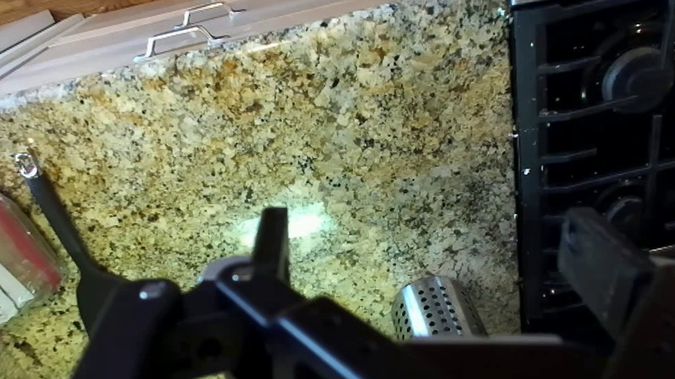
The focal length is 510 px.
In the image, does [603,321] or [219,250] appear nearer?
[603,321]

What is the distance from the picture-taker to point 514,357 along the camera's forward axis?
0.093 metres

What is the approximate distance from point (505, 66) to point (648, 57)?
0.164 m

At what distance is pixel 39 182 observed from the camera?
0.605 meters

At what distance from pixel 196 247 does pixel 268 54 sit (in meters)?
0.281

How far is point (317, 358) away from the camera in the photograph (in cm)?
8.5

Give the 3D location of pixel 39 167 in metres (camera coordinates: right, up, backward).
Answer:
(-0.357, 0.026, -0.606)

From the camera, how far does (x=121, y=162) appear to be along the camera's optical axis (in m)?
0.616

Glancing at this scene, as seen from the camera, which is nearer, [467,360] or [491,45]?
[467,360]

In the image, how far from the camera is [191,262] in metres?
0.698

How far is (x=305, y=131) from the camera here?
0.620 m

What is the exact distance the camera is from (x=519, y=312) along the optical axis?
0.798m

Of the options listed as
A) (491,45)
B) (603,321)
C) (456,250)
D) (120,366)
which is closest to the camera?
(120,366)

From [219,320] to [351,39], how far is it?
1.646 feet

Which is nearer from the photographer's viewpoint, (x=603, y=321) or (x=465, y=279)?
(x=603, y=321)

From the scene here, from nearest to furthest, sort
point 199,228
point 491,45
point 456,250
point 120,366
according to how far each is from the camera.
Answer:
point 120,366 < point 491,45 < point 199,228 < point 456,250

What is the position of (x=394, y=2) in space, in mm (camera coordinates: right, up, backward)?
(64, 210, -568)

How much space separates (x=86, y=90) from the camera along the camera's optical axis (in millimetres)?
570

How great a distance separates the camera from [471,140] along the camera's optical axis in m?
0.650

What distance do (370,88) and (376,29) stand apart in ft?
0.224

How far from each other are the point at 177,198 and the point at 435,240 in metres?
0.356

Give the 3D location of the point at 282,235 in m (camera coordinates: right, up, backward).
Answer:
(-0.015, -0.013, -0.139)

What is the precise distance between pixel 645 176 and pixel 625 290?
0.641 meters
